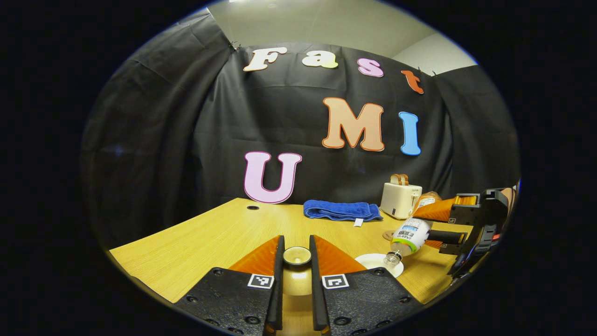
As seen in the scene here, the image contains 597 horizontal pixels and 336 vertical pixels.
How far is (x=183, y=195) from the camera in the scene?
614mm

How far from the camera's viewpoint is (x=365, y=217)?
1.748 feet

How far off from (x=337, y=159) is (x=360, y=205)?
294mm

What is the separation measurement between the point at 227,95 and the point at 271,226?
90.9 cm

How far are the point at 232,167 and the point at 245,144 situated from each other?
164mm

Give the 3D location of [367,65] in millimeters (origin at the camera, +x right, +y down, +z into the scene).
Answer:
(497, -857, 732)

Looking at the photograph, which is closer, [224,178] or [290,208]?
[290,208]

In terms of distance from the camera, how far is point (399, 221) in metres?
0.501

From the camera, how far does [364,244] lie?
0.334m

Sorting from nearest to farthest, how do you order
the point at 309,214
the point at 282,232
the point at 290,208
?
the point at 282,232 < the point at 309,214 < the point at 290,208

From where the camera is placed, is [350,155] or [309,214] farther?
[350,155]

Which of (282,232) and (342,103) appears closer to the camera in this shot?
(282,232)

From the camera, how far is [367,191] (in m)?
0.766

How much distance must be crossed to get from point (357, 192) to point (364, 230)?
364 millimetres

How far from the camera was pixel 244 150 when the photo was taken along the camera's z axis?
32.14 inches

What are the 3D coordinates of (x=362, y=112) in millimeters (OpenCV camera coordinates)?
(360, -364, 725)

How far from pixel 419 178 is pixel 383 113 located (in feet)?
1.713

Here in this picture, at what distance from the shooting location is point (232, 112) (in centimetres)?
79.6

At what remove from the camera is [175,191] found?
547 millimetres

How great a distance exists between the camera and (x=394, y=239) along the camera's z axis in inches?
6.74

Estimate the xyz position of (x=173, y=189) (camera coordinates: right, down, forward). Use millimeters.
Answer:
(-609, 106, 535)

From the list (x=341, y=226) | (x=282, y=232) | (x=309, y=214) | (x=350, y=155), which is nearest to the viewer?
(x=282, y=232)

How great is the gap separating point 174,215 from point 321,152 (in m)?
0.871
